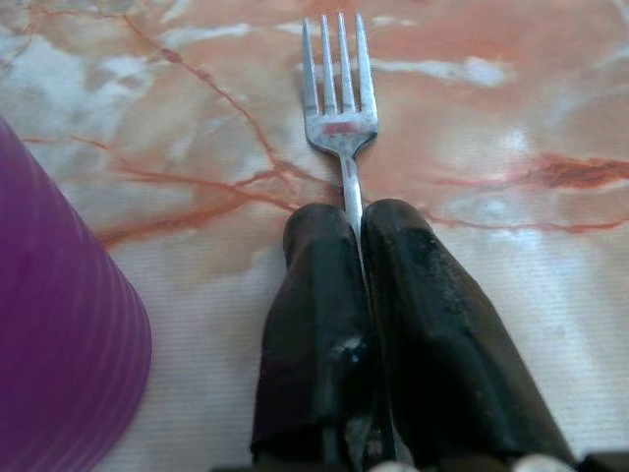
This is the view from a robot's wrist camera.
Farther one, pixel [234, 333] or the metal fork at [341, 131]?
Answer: the metal fork at [341, 131]
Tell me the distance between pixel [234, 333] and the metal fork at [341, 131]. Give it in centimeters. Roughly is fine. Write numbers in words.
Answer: seven centimetres
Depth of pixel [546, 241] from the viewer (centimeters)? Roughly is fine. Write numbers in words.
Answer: eleven centimetres
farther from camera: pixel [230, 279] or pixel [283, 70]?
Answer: pixel [283, 70]
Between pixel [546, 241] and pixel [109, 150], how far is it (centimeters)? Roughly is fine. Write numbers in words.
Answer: fourteen centimetres
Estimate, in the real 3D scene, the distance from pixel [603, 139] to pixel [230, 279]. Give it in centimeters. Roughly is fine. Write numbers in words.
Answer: twelve centimetres
